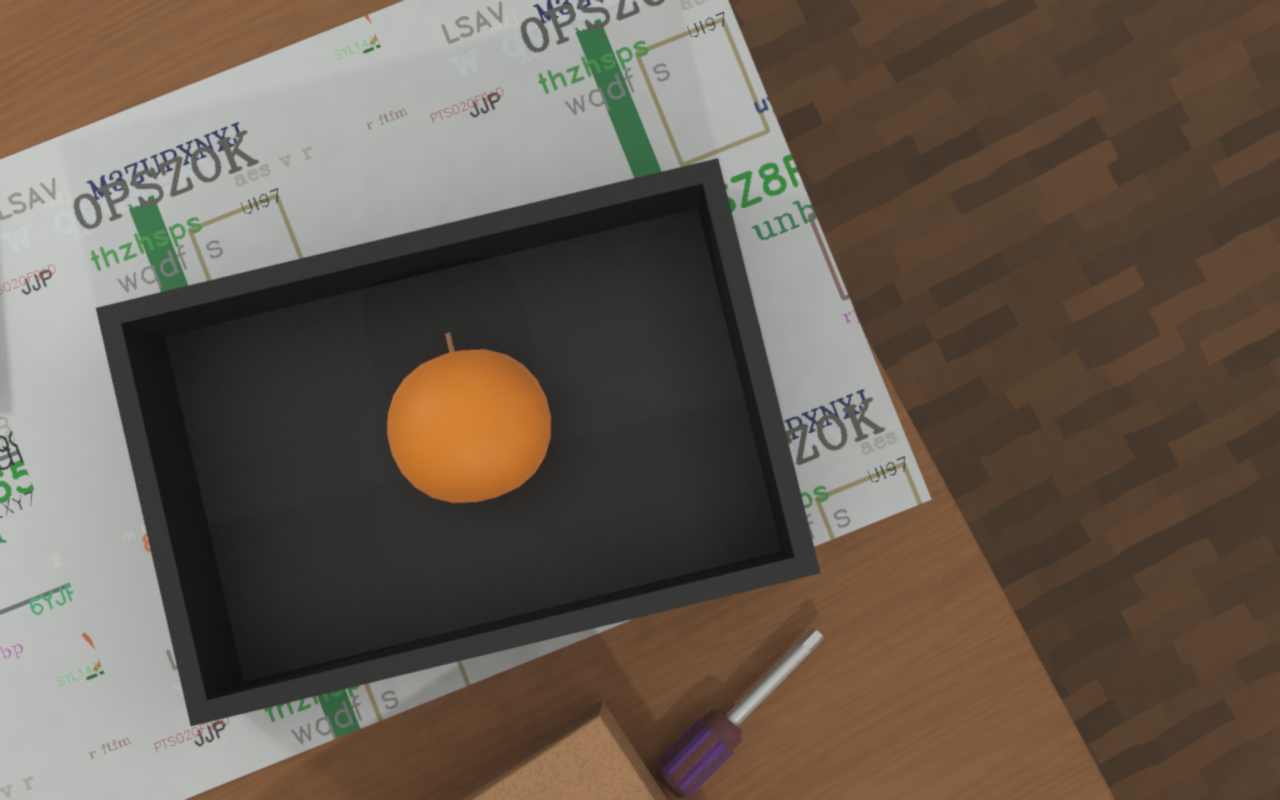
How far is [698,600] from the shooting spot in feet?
2.529

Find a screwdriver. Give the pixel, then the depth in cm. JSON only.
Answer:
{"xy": [723, 728], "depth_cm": 82.1}

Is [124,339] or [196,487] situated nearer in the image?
[124,339]

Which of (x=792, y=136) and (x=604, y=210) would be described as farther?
(x=792, y=136)

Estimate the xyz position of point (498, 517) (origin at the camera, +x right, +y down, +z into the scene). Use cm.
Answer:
(-7.2, 6.0, 84.5)

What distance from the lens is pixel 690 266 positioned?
85.1cm

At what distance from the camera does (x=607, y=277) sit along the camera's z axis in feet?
2.791

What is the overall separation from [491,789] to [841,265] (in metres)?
1.025

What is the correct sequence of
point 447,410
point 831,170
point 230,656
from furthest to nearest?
point 831,170
point 230,656
point 447,410

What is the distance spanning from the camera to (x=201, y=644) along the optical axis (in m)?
0.782

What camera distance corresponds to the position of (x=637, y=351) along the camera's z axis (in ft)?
2.784

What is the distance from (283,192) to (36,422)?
17.2cm

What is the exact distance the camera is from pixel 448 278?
851mm

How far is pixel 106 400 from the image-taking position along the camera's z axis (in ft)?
2.792

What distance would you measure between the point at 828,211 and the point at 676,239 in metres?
0.894

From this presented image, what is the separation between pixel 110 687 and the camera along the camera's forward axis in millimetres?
844

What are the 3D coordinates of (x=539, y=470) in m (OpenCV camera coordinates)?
(-0.051, 0.036, 0.846)

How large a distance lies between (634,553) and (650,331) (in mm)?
113
